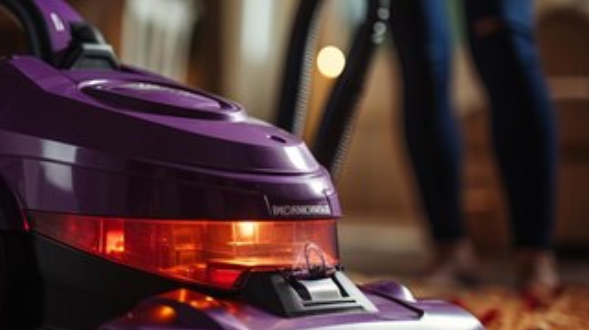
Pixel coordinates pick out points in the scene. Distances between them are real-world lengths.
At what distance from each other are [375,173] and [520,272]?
3287 mm

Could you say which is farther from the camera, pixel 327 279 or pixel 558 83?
pixel 558 83

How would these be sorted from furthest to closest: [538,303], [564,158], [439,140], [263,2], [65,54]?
[263,2] → [564,158] → [439,140] → [538,303] → [65,54]

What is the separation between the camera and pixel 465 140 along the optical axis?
285 cm

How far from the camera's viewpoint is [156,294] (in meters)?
0.86

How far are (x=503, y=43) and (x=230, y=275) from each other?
0.95 m

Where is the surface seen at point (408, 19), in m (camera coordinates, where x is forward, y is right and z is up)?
(1.84, 0.19, 0.24)

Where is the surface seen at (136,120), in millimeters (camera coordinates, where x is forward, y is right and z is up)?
(865, -124, 35)

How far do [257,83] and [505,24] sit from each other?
346 centimetres

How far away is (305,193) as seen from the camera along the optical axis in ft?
2.93

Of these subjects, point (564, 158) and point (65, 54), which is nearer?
point (65, 54)

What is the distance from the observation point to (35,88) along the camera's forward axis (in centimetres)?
92

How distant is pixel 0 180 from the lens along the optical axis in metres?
0.92

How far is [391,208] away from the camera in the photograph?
5.07 metres

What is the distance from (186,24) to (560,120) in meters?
2.52

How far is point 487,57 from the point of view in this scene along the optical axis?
1.72 m

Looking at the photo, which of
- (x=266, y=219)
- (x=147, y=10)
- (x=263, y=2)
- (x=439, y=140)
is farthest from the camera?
(x=263, y=2)

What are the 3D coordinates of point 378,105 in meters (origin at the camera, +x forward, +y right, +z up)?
(5.07, 0.38, 0.27)

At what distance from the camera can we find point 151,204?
84 centimetres

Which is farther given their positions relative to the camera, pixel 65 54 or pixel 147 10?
pixel 147 10

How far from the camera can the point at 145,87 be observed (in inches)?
37.4

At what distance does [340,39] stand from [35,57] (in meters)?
4.01

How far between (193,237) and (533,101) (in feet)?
3.12
